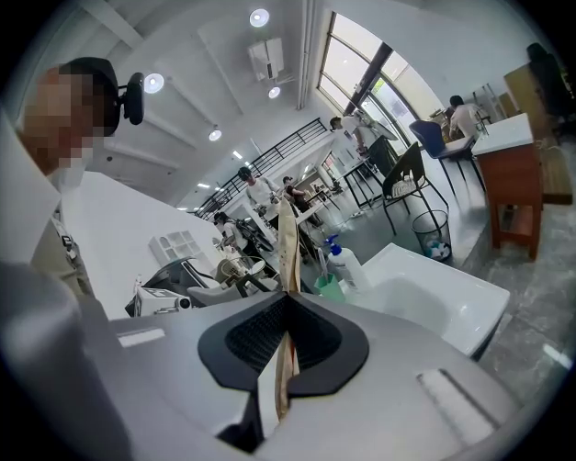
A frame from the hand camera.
Which of the two, pixel [378, 231] or pixel [351, 229], is further from the camera?
pixel [351, 229]
Tell me the distance from the camera to pixel [196, 138]. Use m. Roughly is fine. Digits only.
4.0
Do you think pixel [371, 171] or pixel [173, 213] is closer to the camera?
pixel [371, 171]
For the log: distance between pixel [196, 138] and pixel [173, 213] in m? Roughly is fine. Digits only.
3.2
What's the camera's distance to pixel [203, 302] in m? Roughly is fine. Digits only.
0.8
